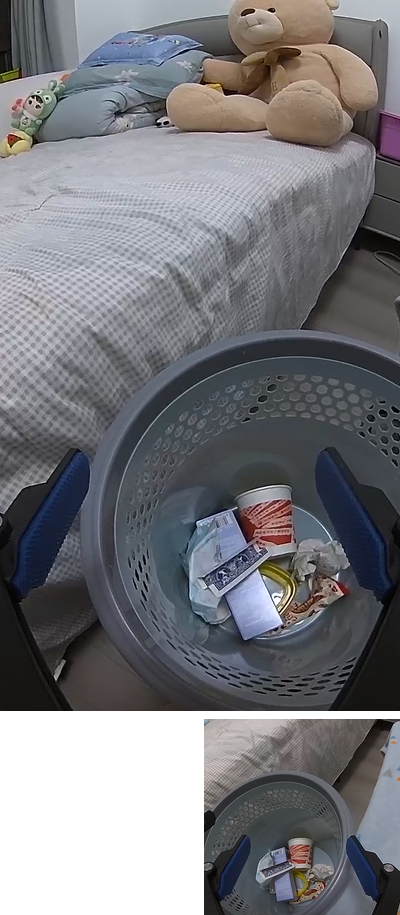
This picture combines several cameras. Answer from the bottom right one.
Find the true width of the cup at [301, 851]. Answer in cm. 6.0
